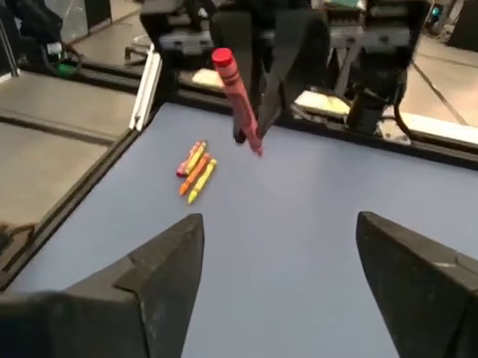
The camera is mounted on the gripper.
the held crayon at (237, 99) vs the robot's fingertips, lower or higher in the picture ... higher
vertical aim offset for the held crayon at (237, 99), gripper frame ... up: 3.8 cm
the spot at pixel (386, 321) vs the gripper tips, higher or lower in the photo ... lower
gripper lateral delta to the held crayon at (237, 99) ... left: 1.5 cm
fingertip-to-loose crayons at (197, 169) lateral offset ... left: 7.9 cm
